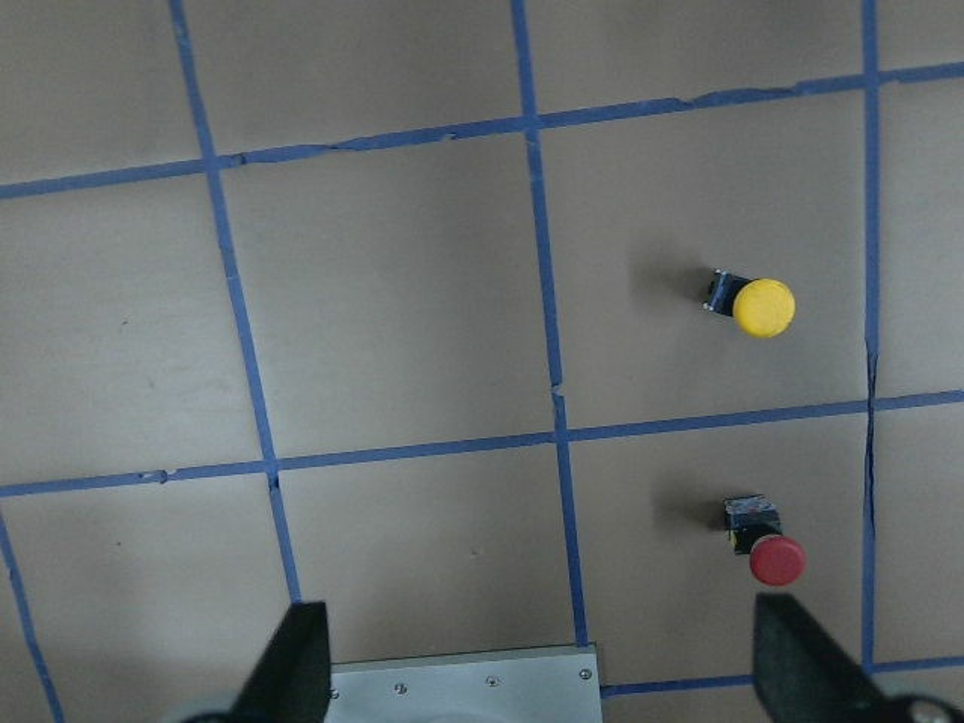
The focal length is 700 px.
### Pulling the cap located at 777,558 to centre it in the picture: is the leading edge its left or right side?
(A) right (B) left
(B)

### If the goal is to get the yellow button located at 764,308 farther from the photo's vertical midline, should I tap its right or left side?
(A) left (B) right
(A)

